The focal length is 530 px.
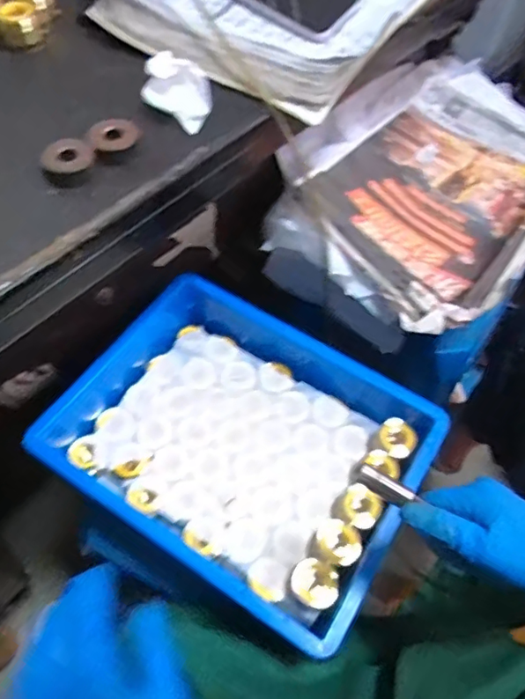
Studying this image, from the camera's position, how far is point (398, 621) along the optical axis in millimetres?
521

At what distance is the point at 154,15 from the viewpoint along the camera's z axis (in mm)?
523

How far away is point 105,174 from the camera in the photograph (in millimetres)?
424

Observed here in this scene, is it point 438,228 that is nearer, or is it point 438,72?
point 438,228

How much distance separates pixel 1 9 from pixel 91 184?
0.24 meters

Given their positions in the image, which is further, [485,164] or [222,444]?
[485,164]

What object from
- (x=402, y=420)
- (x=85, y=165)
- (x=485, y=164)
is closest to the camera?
(x=85, y=165)

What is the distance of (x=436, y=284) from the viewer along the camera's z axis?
61.4 centimetres

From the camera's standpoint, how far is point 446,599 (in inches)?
20.45

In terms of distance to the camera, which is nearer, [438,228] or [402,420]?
[402,420]

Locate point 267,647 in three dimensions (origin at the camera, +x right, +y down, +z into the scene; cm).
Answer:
(0.4, 27.4, 48.4)

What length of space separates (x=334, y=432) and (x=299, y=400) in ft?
0.17

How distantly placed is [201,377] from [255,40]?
0.35 m

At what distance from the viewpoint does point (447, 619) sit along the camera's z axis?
515mm

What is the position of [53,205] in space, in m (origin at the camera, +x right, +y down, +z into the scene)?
(-0.165, -0.113, 0.415)

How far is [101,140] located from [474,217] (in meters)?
0.47

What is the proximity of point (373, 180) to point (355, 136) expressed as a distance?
0.07 meters

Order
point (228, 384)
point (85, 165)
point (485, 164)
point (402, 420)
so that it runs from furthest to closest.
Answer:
point (485, 164), point (228, 384), point (402, 420), point (85, 165)

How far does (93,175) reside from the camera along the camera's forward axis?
1.387 feet

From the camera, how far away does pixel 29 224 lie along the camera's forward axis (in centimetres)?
40.6

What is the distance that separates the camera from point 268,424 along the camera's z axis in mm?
584

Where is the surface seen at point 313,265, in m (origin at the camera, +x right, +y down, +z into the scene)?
(0.059, -0.099, 0.617)

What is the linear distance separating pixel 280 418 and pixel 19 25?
46.6 cm
